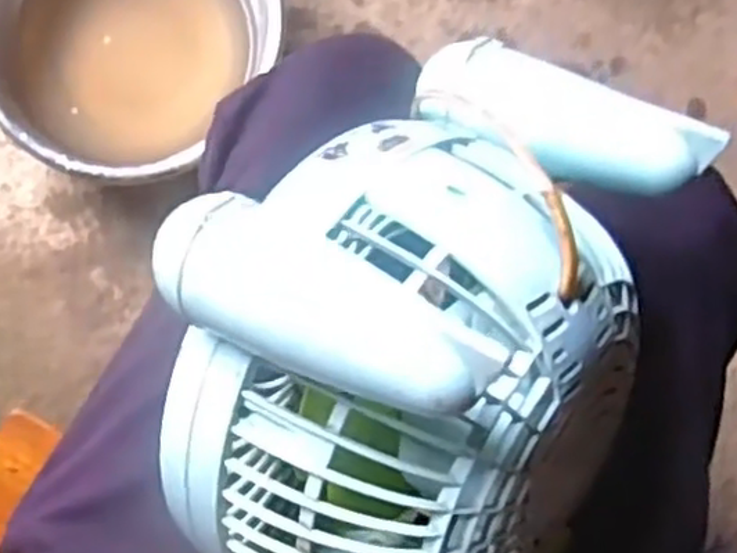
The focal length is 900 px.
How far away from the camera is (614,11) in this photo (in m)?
1.005

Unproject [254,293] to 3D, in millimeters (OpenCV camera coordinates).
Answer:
(-35, 5, 269)

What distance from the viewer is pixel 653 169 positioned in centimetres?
34.9

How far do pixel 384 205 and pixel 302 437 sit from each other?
8.5 cm

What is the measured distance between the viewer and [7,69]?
0.847 m

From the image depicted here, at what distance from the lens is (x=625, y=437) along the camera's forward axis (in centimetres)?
43.3

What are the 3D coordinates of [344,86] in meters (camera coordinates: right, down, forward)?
(-0.014, -0.093, 0.458)

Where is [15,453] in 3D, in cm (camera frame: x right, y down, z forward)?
(-21.6, 10.9, 52.4)

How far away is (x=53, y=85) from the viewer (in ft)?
2.867

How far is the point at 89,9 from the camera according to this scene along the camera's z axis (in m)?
0.875

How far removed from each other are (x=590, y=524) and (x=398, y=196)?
20.1 centimetres

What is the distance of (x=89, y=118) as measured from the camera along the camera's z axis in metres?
0.896

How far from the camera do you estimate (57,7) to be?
2.817ft

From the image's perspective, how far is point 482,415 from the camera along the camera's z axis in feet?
0.977

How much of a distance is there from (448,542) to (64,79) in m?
0.719

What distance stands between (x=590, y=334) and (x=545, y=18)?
735 millimetres
